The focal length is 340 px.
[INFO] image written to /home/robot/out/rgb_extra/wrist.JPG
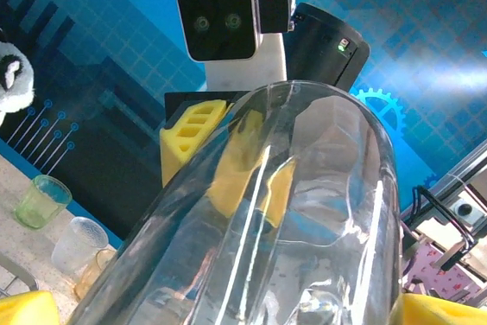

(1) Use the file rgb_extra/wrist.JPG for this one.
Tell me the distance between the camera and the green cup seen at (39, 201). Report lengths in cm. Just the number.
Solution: 58.2
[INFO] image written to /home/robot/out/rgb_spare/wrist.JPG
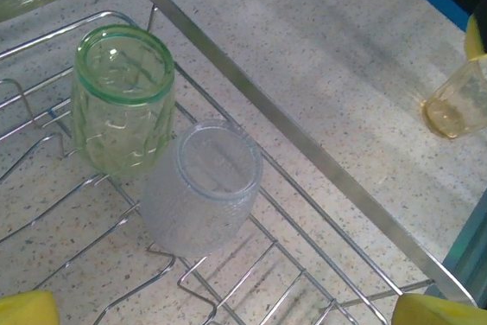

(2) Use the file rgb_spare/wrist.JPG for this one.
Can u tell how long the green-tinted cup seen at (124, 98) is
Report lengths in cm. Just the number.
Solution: 10.0
